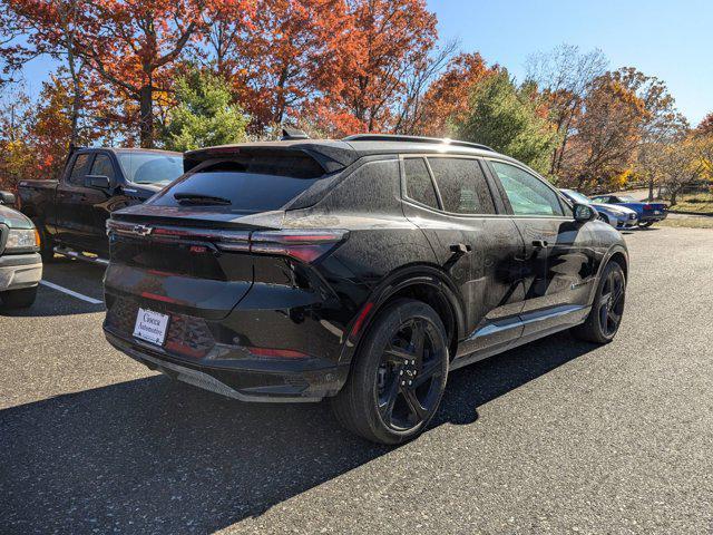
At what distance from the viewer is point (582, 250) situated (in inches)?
171

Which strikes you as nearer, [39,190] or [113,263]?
[113,263]

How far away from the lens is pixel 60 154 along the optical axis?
17.4 metres

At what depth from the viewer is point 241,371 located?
241 cm

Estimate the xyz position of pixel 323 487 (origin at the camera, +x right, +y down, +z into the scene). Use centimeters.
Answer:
(-16, 106, 245)

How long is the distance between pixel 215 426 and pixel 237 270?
1.15m

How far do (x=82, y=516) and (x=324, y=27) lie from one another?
22741 mm

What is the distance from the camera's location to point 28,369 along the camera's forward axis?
3.88 m

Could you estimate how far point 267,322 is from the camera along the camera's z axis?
238 centimetres

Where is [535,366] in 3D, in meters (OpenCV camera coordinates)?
(1.49, 0.82, 4.23)

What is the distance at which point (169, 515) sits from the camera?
7.22 feet

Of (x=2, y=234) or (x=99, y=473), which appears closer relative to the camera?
(x=99, y=473)

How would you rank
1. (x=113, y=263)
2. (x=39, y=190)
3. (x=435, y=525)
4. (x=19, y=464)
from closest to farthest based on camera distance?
(x=435, y=525), (x=19, y=464), (x=113, y=263), (x=39, y=190)

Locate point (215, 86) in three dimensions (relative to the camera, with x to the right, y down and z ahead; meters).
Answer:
(-4.78, -6.14, 17.16)

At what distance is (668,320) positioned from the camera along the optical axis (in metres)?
5.80

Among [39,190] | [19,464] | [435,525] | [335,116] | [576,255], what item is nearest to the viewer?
[435,525]

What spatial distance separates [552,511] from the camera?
230cm

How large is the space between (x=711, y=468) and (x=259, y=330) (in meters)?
2.49

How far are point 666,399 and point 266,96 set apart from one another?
799 inches

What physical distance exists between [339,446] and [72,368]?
2.38 meters

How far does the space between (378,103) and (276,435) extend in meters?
26.9

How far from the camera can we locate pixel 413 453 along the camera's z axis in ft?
9.18

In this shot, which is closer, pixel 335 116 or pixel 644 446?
pixel 644 446
